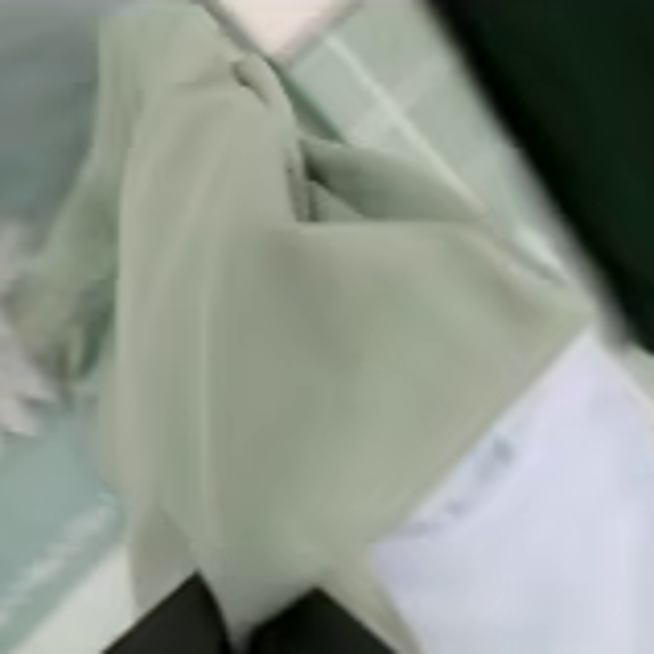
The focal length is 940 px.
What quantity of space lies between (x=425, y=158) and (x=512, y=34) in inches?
2.90

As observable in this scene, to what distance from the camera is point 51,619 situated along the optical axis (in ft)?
1.481

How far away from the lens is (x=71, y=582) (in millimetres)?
453

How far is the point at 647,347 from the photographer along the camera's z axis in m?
0.513

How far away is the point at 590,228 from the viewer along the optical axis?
0.504m

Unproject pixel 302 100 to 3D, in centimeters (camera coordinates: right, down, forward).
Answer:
(-1.3, -11.1, 47.4)

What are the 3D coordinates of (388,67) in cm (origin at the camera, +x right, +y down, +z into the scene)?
(3.0, -12.8, 48.4)

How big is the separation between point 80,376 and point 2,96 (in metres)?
0.137

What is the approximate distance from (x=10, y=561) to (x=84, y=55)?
9.77 inches

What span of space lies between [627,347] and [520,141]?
12.1 cm

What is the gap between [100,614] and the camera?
0.454 metres

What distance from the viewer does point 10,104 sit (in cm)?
44.4

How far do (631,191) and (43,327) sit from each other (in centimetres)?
30.3

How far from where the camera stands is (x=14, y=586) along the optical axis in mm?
448

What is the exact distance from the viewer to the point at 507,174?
0.496 m

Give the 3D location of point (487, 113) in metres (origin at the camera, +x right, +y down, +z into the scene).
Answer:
(0.080, -0.107, 0.493)

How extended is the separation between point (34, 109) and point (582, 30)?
27.2 centimetres

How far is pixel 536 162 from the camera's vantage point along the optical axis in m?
0.497
